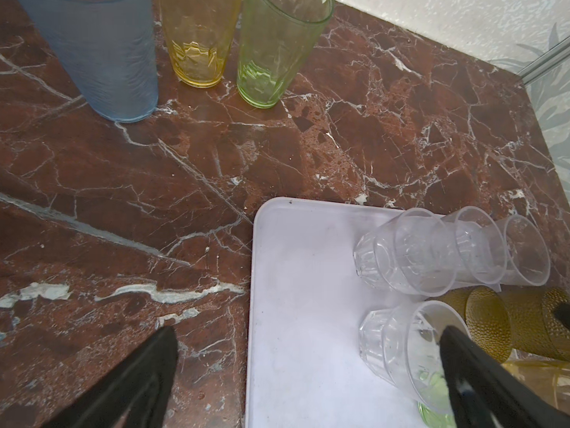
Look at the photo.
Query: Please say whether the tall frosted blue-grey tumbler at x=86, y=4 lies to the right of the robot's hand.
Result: No
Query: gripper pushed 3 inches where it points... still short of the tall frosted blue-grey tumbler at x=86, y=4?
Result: Yes
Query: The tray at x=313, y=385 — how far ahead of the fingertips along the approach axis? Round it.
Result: 0.10 metres
